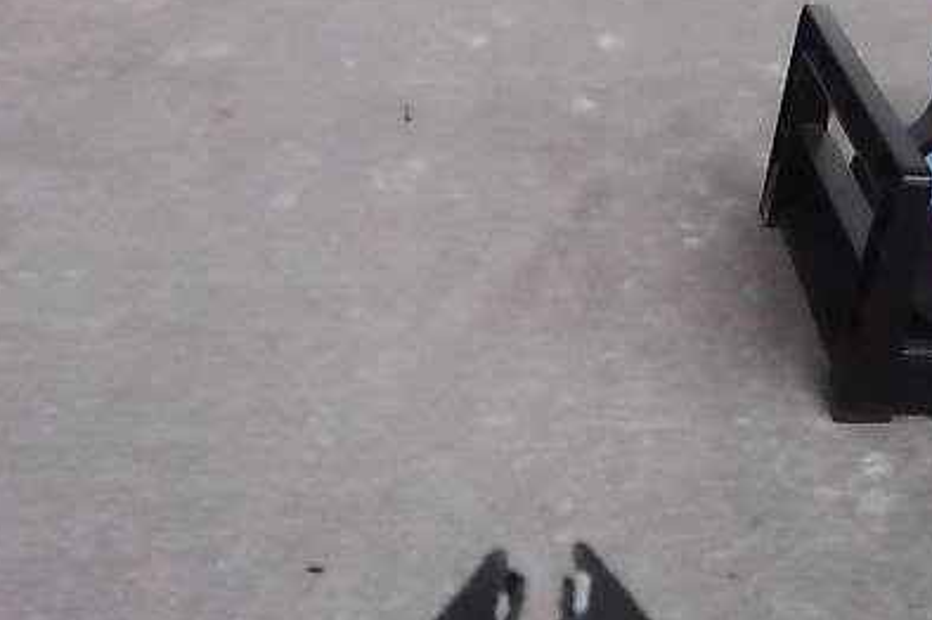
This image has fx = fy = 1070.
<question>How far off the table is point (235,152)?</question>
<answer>0 inches</answer>
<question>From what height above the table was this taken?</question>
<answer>8 inches</answer>
